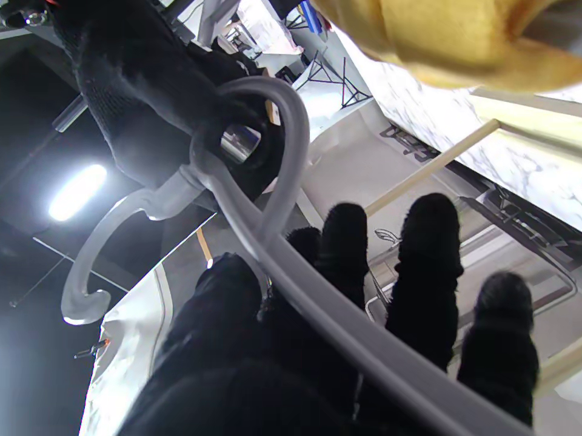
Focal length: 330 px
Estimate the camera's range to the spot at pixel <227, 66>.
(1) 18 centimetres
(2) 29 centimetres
1

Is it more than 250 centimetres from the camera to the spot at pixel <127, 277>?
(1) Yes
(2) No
1

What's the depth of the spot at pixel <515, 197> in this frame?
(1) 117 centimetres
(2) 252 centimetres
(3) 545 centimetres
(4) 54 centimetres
4

